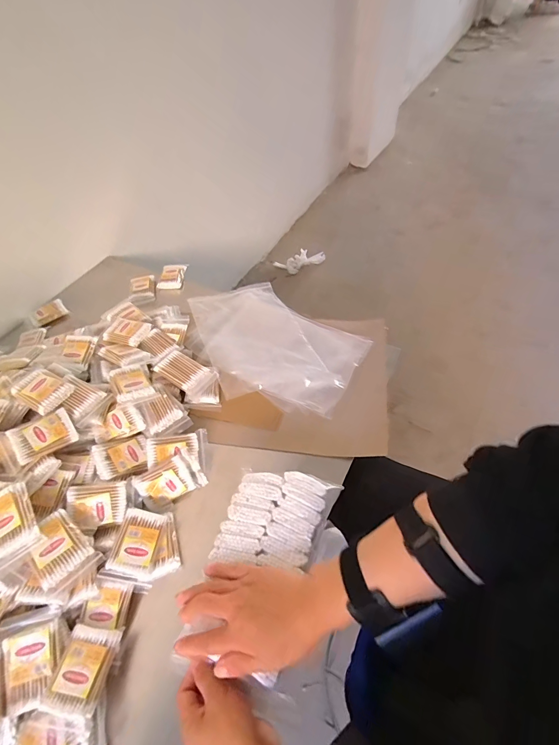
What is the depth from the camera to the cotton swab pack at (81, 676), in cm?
37.7
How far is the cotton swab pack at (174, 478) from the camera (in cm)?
50.7
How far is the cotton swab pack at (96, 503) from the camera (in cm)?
46.7
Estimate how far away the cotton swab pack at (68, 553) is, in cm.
41.7
